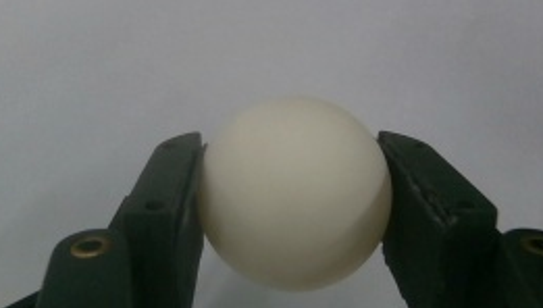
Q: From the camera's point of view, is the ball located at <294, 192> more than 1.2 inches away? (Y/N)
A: Y.
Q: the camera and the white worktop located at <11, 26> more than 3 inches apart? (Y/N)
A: Y.
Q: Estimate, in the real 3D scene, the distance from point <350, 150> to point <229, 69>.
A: 4.9 inches.
